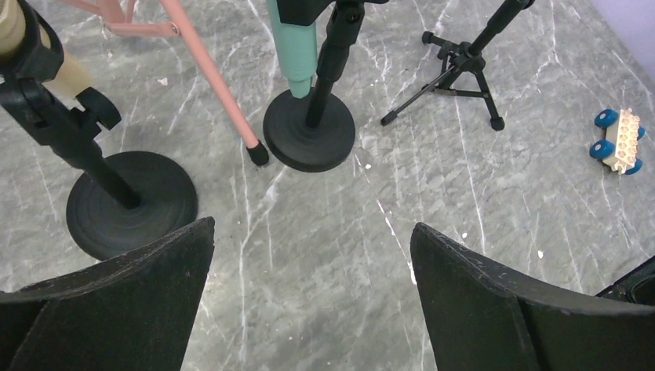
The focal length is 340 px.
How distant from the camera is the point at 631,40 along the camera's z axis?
25.08 inches

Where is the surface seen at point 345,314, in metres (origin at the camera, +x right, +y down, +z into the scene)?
(0.018, 0.131, 0.345)

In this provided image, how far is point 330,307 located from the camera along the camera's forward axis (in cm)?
34.4

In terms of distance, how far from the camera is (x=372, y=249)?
0.376m

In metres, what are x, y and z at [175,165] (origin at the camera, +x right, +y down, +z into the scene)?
(-0.157, -0.020, 0.347)

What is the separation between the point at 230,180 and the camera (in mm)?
367

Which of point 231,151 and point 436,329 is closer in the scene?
point 436,329

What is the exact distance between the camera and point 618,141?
487 mm

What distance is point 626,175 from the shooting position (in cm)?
50.5

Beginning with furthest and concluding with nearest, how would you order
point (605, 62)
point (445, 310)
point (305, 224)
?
point (605, 62), point (305, 224), point (445, 310)

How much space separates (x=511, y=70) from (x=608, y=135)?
17.2cm

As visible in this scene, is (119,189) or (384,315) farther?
(384,315)

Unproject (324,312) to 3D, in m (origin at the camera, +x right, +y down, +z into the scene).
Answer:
(-0.003, 0.128, 0.341)

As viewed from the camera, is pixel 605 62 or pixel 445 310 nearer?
pixel 445 310

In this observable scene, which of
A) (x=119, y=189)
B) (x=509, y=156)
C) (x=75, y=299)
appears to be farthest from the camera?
(x=509, y=156)

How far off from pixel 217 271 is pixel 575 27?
2.370ft

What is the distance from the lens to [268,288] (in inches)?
13.27

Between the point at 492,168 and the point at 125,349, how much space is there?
0.463m

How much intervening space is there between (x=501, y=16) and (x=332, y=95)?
197 mm

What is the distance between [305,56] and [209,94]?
0.184m

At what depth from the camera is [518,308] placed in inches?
2.67

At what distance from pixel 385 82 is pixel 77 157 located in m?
0.366

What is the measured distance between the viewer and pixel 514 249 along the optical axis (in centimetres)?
41.6
